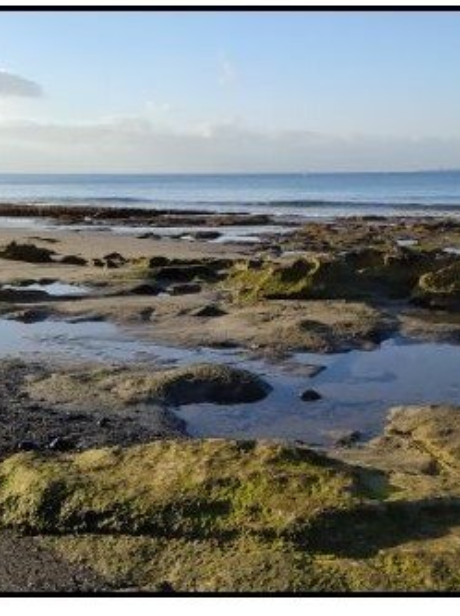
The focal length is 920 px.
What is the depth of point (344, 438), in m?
8.738
